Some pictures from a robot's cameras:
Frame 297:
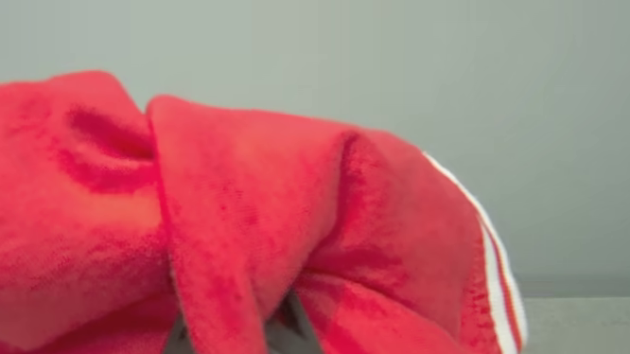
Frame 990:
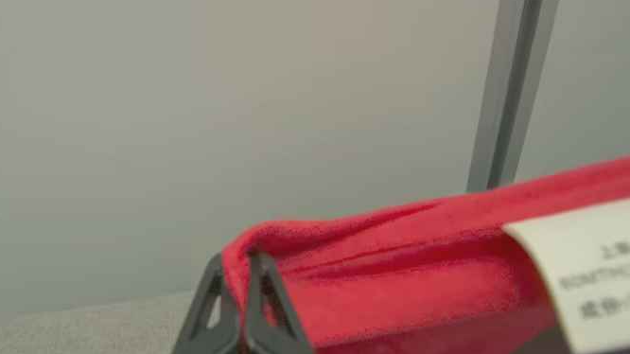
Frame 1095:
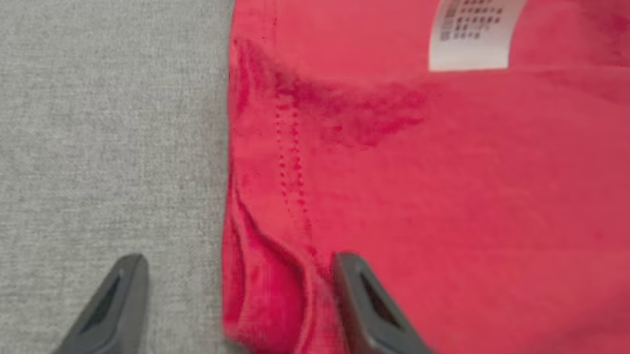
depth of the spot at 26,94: 14.4 cm.
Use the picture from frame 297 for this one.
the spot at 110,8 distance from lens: 47.0 cm.
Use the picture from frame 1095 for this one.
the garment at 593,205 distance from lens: 12.9 cm.
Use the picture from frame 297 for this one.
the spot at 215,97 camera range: 51.0 cm.
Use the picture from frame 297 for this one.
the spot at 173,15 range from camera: 47.0 cm.
